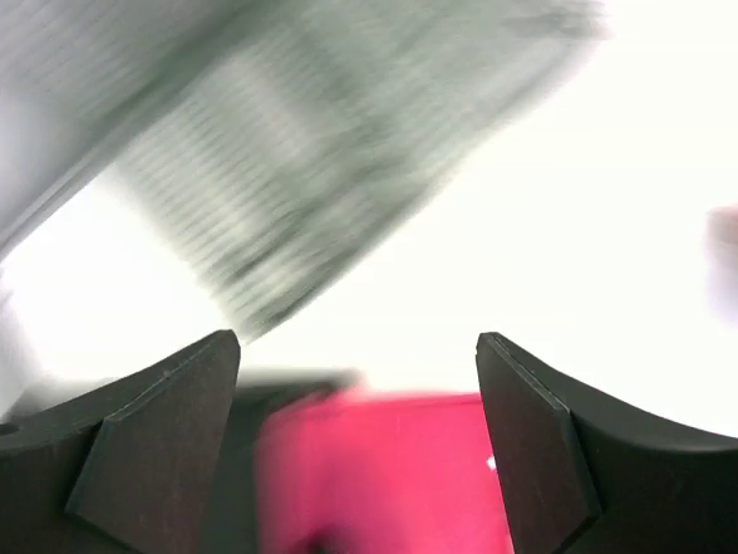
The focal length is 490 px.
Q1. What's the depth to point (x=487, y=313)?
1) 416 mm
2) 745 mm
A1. 1)

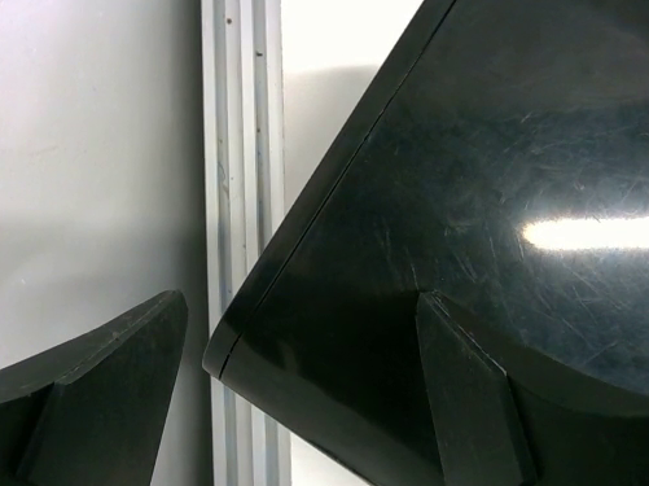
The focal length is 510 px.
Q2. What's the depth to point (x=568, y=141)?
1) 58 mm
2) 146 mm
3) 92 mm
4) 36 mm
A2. 2)

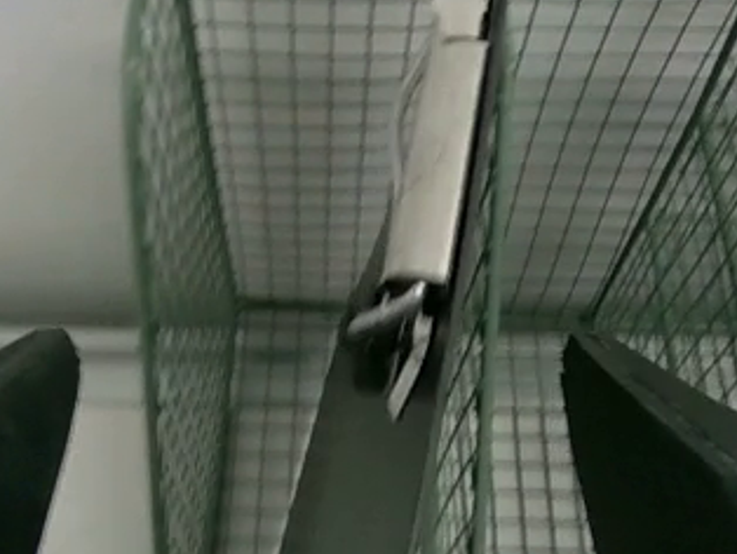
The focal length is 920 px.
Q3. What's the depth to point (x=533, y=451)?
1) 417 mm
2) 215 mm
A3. 1)

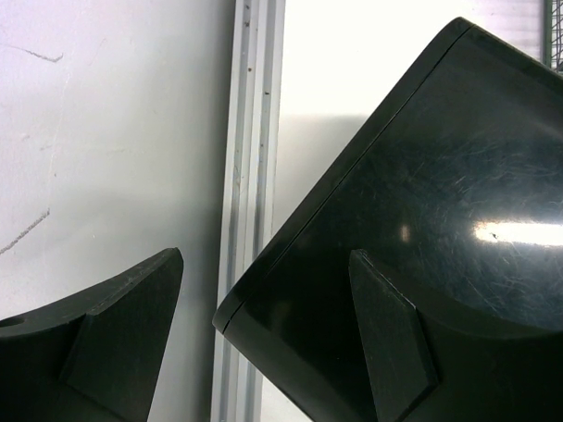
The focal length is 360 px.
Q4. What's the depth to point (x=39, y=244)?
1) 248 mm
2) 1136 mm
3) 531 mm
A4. 1)

